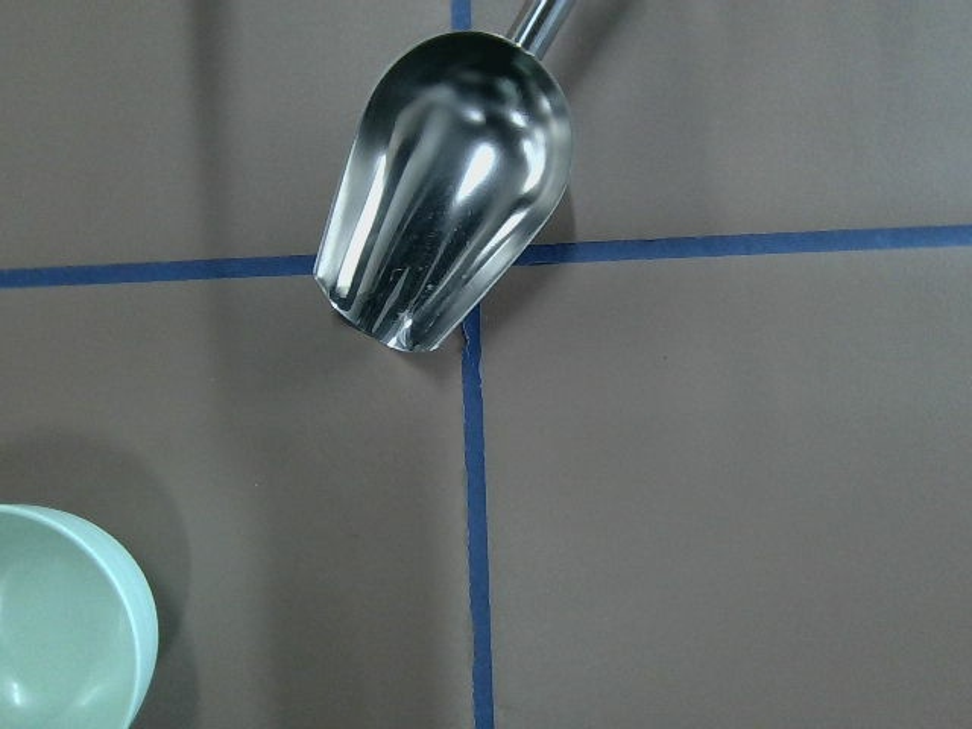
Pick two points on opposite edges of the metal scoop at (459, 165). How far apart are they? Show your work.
Actual size ≈ 15.0 cm
Opposite edges: (397, 350), (502, 37)
Size in the image = √((502 − 397)² + (350 − 37)²) = 330 px
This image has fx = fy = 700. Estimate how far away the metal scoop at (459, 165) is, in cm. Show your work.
Distance from the camera = focal length × actual size / size in the image = 700 × 15.0 / 330 = 31.8 cm
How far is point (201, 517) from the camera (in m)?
0.362
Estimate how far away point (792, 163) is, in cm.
34.2
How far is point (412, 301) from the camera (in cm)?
34.1
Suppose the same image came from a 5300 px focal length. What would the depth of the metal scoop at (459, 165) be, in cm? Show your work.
Distance from the camera = focal length × actual size / size in the image = 5300 × 15.0 / 330 = 240.9 cm
